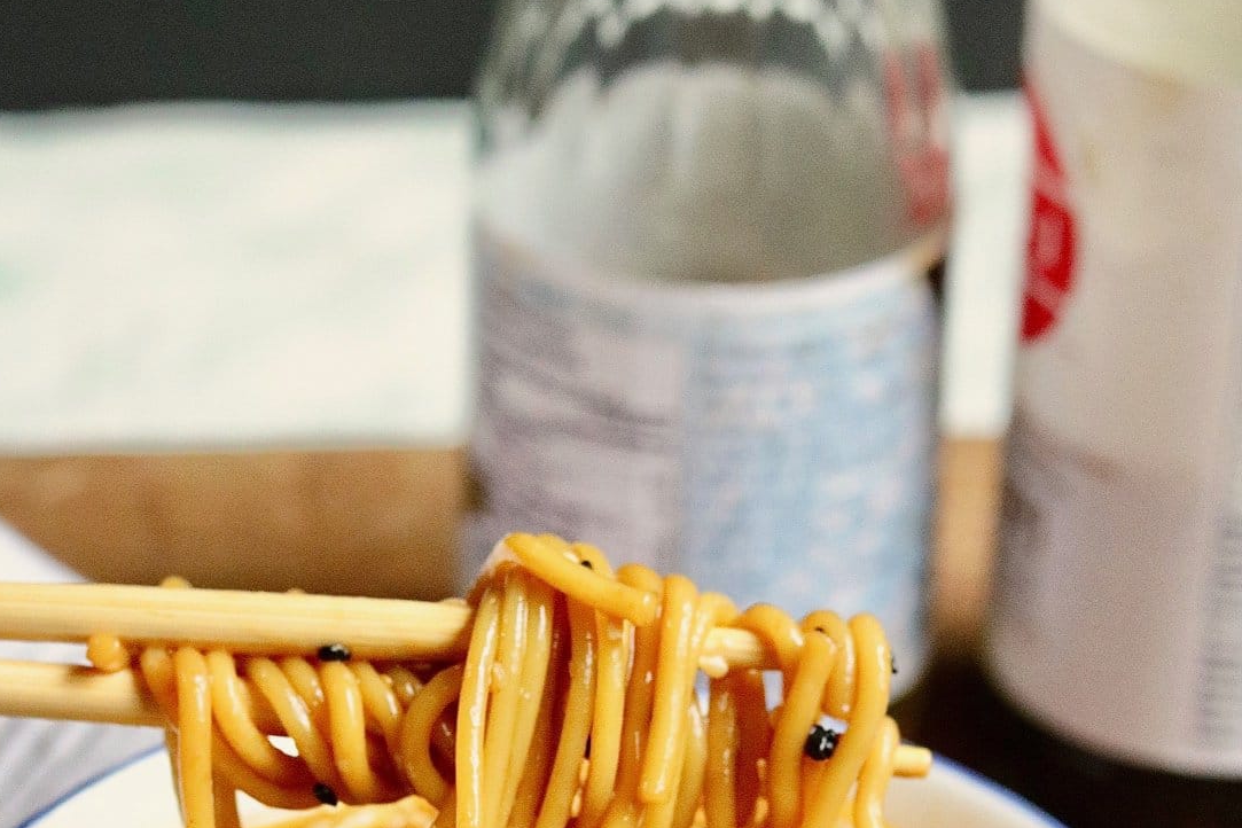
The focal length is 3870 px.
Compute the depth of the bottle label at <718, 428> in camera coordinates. 60.3 centimetres
